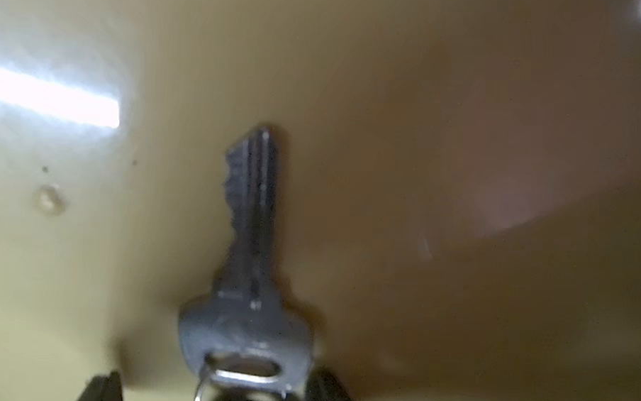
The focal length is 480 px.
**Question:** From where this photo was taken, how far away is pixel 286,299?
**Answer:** 88 mm

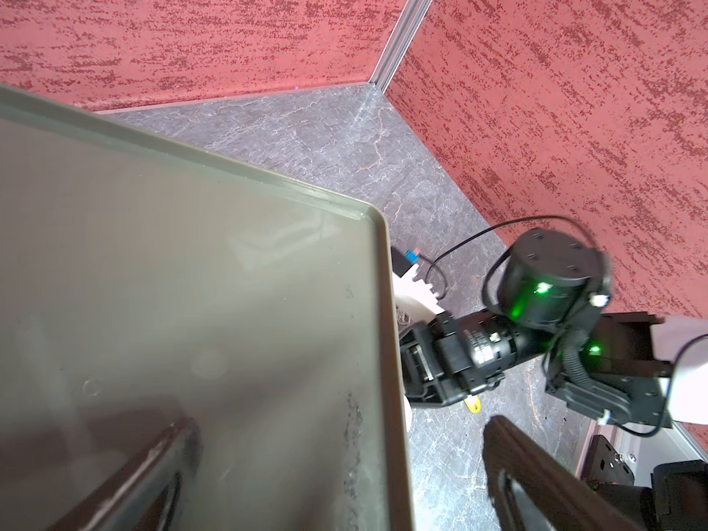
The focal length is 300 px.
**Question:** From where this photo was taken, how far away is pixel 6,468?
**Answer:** 77 mm

